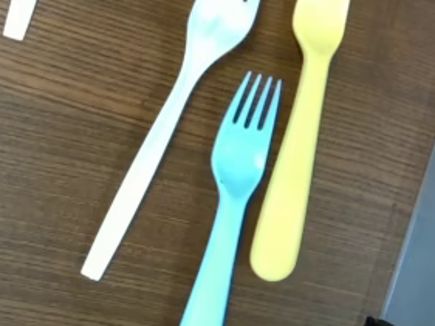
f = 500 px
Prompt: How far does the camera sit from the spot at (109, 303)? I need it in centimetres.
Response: 21.9 centimeters

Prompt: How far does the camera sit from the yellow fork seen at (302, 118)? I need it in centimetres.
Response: 24.2 centimeters

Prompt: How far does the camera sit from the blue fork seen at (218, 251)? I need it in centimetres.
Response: 23.0 centimeters

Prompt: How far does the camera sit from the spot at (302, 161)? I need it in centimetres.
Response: 24.2 centimeters

